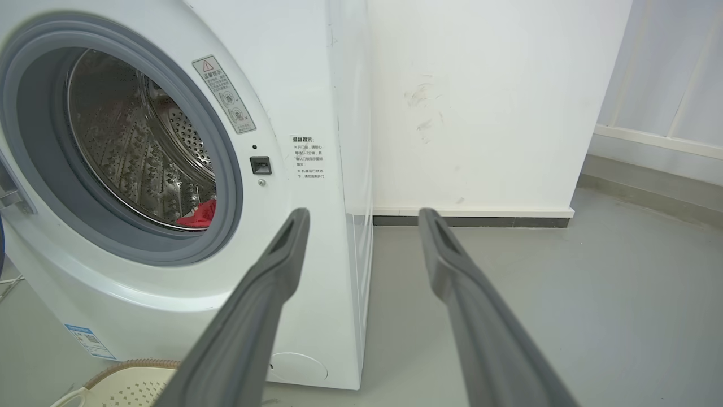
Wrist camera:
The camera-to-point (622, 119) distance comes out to 47.4 in.
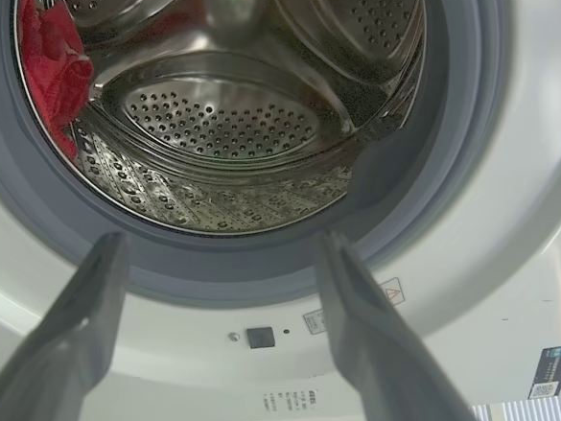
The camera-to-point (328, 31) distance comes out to 25.1 in.
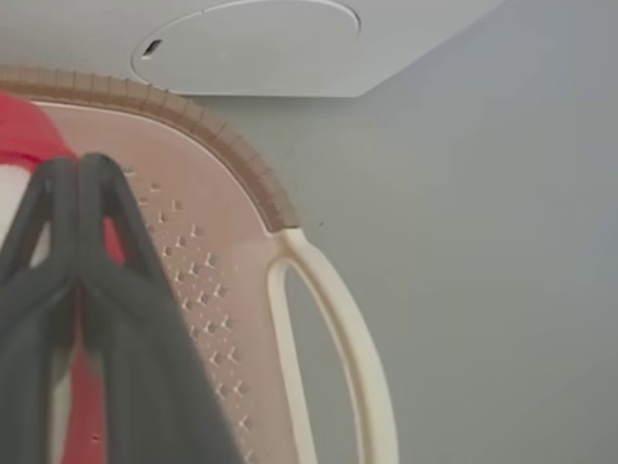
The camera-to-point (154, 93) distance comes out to 9.9 in.
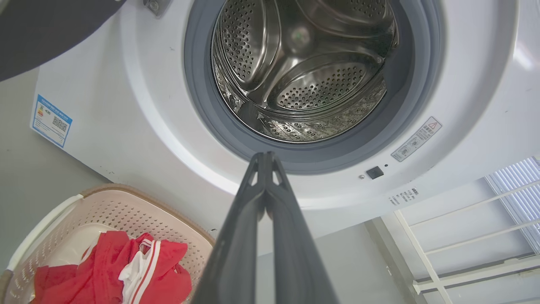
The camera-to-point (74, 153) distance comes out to 16.7 in.
